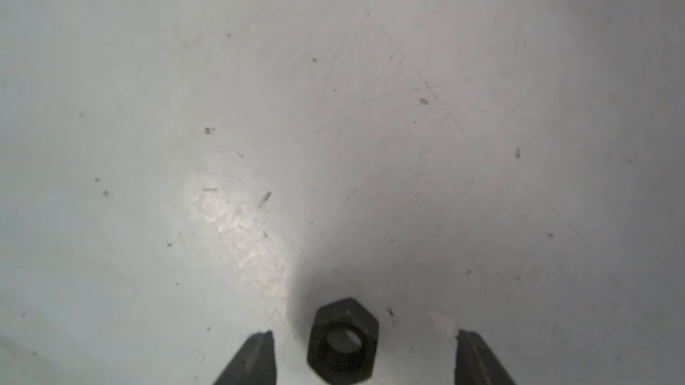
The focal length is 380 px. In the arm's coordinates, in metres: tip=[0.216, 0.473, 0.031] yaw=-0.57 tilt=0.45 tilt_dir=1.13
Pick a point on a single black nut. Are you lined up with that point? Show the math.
Single black nut: at (342, 342)
Going straight down, the gripper lands at: (373, 345)
Gap right in the image ≈ -0.009 m
Gap up in the image ≈ -0.002 m
Image right, in the arm's axes = (cos(yaw), sin(yaw)) = (cos(-0.57), sin(-0.57)) = (0.842, -0.540)
Image up, in the arm's axes = (-sin(yaw), cos(yaw)) = (0.540, 0.842)
Move = gap right * image right + gap up * image up = -0.009 * (0.842, -0.540) + (-0.002) * (0.540, 0.842) = (-0.009, 0.003) m
Goal = tip + move = (0.216, 0.473) + (-0.009, 0.003) = (0.207, 0.476) m
Distance to move = sqrt((-0.009)^2 + 0.003^2) = 0.009 m
Lined up (within 0.02 m)? 0.009 < 0.02, so yes
